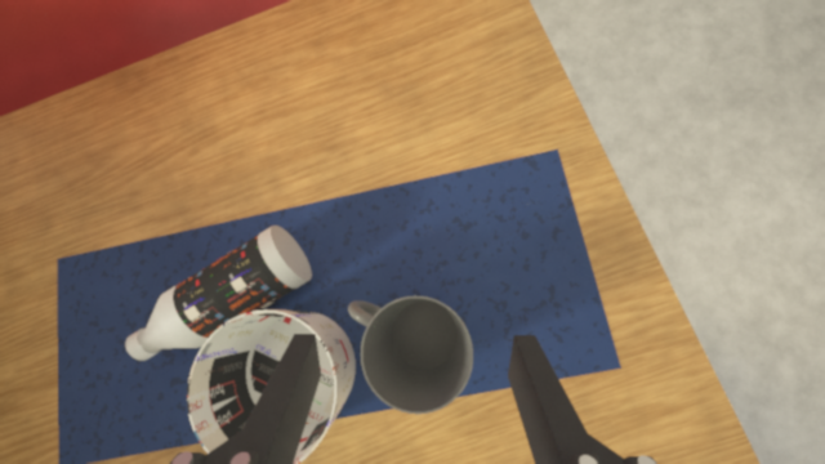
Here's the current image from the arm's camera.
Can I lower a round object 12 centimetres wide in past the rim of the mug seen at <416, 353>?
No
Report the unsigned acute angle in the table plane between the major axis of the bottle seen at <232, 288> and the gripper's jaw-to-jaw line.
32°
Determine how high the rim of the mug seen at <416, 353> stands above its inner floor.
11 centimetres
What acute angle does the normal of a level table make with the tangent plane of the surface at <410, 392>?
3°
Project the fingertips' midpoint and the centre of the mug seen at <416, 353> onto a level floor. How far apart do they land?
2 centimetres
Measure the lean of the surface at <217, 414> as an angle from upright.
4°
